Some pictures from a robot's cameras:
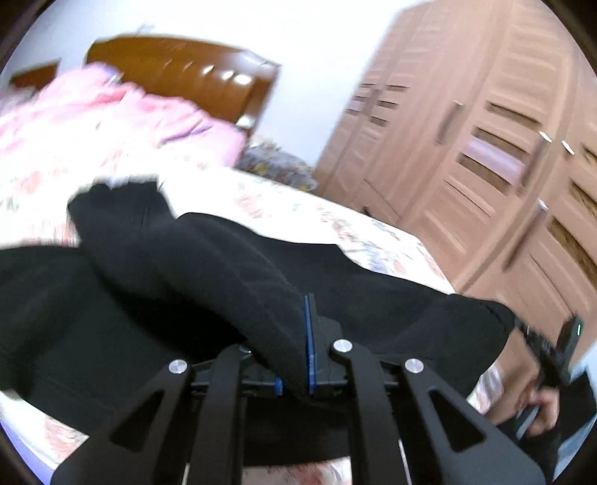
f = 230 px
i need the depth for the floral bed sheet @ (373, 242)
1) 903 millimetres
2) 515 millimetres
2

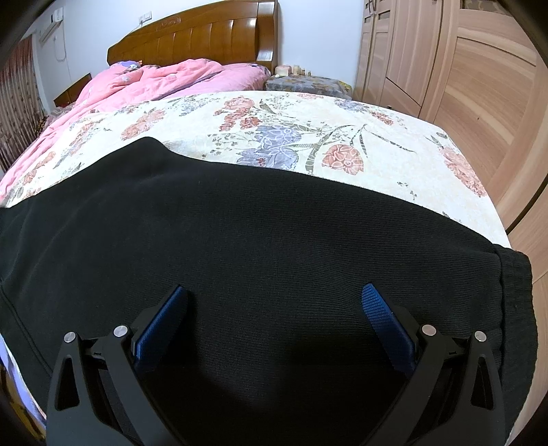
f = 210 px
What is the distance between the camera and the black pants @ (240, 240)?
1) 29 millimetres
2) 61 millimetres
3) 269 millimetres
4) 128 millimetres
4

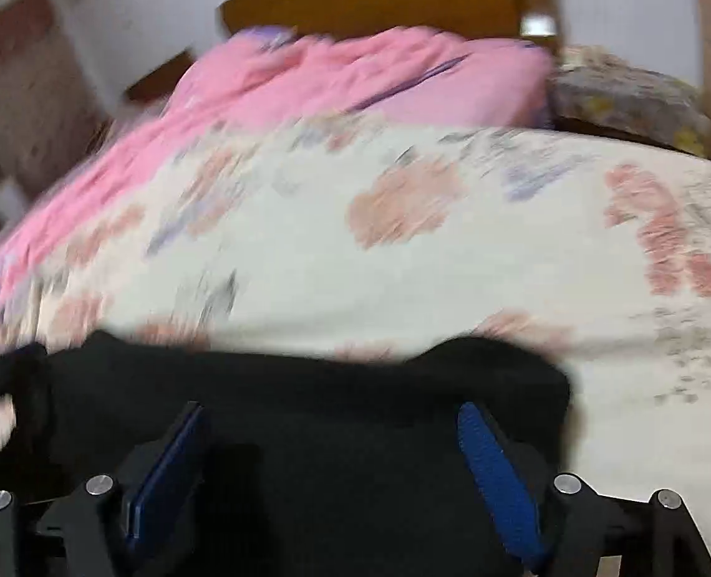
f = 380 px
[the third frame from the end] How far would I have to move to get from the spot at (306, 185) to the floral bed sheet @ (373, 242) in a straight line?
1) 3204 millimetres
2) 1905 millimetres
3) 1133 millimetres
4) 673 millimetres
3

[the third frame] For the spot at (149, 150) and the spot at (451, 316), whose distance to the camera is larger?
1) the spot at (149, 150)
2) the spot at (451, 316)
1

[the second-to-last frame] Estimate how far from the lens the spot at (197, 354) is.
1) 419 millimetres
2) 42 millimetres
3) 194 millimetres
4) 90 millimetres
4

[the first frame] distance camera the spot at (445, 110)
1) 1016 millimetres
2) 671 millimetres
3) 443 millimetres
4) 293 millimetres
2

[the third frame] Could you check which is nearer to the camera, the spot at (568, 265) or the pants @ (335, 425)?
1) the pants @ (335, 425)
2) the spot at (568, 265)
1

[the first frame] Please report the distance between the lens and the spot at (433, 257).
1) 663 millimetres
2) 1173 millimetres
1

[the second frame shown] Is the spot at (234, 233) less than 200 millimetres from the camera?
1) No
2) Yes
2

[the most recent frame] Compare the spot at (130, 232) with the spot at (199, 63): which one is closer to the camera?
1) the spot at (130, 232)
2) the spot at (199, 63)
1

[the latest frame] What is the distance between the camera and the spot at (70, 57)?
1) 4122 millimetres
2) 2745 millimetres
2

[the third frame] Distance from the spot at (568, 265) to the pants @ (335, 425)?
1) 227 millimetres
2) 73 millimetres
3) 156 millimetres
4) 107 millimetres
3

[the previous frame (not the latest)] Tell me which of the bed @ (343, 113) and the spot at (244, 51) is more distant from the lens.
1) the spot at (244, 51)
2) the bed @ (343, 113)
1

